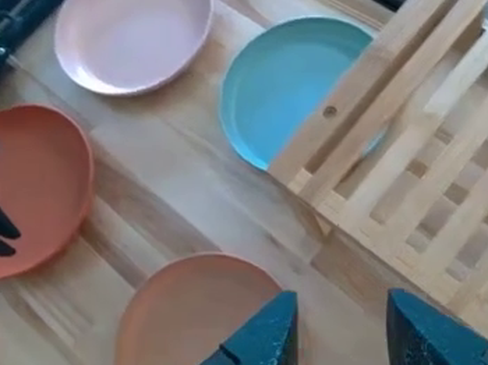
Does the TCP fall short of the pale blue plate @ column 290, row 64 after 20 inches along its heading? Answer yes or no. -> No
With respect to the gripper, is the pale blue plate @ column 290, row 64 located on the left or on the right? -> Left, no doubt.
